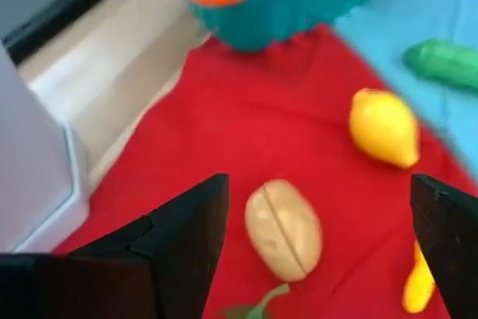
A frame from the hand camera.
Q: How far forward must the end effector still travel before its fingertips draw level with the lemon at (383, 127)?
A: about 12.2 centimetres
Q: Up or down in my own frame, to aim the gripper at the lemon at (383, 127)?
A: down
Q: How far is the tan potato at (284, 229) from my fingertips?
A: about 7.7 centimetres
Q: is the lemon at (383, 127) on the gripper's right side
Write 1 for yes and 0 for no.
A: 1
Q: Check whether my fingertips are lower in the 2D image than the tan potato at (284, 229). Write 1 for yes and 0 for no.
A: 0
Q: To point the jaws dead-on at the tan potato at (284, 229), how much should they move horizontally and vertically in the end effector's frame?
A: left by 0.8 centimetres, down by 5.4 centimetres
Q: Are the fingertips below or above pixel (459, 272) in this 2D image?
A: above
